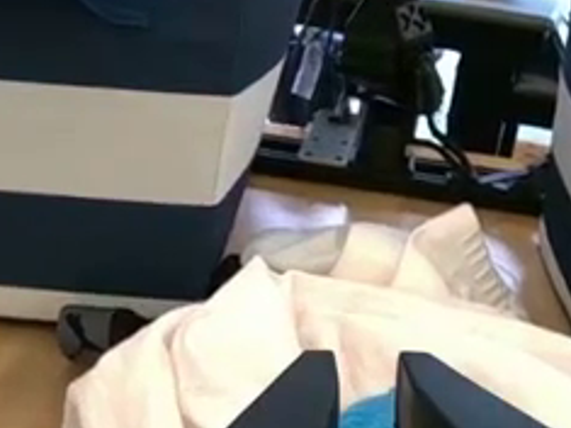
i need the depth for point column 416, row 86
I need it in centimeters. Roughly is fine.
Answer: 74 centimeters.
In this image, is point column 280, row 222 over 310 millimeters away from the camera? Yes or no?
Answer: Yes.
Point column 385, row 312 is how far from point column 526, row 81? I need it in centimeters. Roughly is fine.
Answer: 79 centimeters.
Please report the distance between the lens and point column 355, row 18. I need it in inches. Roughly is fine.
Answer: 28 inches.
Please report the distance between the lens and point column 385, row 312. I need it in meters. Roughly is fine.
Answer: 0.36 meters.
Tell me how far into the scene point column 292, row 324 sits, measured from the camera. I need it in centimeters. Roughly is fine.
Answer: 34 centimeters.
